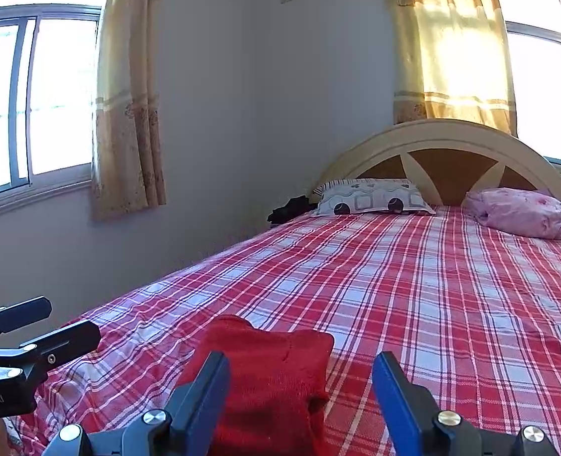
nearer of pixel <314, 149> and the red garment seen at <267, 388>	red garment seen at <267, 388>
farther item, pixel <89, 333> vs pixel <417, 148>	pixel <417, 148>
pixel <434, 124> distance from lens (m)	1.60
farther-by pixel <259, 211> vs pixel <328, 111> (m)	0.46
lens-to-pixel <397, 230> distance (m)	1.16
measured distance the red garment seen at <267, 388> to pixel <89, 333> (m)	0.23
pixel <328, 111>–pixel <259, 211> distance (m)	0.96
